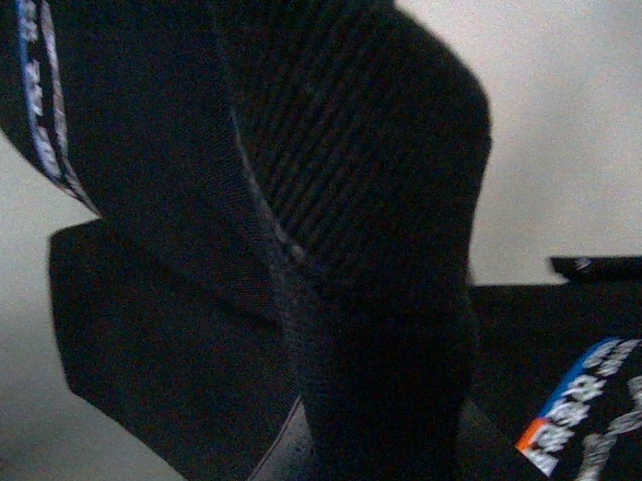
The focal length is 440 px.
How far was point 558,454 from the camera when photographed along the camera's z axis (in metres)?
0.39

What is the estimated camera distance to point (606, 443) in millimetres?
371

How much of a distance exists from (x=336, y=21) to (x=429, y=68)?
1.1cm

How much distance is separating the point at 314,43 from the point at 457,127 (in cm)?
1.8

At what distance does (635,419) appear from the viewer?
0.38 meters

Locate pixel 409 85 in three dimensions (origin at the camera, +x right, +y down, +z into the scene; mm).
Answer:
(9, -16, 45)

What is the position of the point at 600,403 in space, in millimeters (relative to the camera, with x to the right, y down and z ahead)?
(267, 156, 410)

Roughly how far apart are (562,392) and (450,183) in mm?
489

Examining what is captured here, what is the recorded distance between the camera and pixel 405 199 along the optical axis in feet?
0.16

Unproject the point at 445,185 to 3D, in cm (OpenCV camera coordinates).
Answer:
(1.4, -0.6, 4.9)

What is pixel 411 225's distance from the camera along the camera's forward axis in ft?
0.16

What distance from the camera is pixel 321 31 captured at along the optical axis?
41 mm

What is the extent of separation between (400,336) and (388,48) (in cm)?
3.6

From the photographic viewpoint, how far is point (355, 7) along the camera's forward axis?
40 mm

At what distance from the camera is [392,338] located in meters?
0.06

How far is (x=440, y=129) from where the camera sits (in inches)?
1.88

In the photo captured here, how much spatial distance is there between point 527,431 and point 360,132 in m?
0.48
